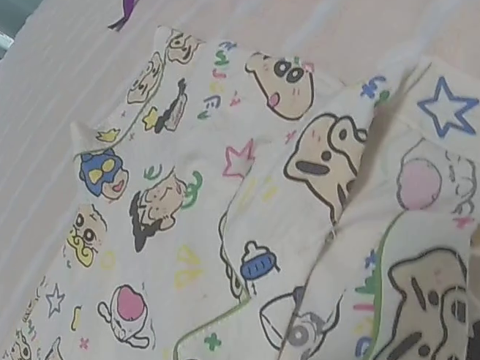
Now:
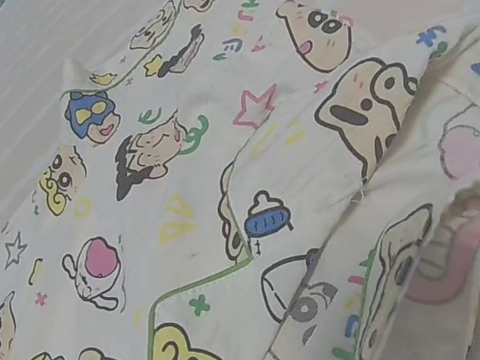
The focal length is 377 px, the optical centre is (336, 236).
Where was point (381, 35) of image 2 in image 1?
[340, 77]
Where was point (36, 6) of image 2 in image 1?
[37, 57]
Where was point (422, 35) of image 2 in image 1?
[365, 87]
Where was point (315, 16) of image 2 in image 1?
[279, 66]
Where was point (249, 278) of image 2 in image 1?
[250, 315]
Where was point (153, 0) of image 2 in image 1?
[142, 50]
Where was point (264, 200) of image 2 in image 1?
[253, 249]
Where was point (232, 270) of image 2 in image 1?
[236, 309]
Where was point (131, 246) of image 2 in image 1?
[153, 292]
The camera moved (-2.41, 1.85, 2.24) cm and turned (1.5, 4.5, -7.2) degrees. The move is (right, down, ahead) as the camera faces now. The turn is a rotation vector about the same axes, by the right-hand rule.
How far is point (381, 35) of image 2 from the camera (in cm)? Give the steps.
Same point in image 1: (340, 77)
Lens distortion: too large to triangulate
Depth ~ 17.9 cm
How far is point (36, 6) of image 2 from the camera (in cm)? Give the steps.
Same point in image 1: (37, 57)
Lens distortion: too large to triangulate
Depth ~ 49.8 cm
